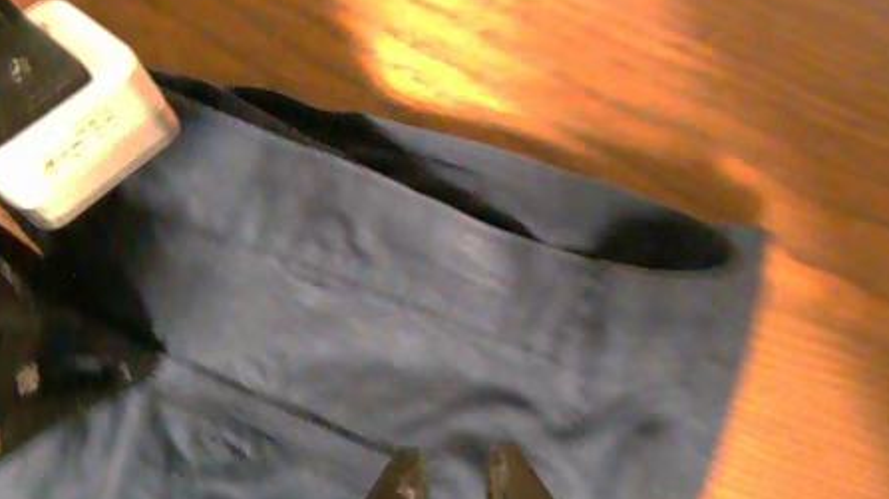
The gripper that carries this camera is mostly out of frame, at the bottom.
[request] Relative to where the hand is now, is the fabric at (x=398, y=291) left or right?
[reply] left
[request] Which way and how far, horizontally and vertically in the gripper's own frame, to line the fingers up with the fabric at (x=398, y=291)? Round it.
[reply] left by 1 in and down by 2 in
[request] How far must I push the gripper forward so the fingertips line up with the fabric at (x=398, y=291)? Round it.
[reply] 6 in
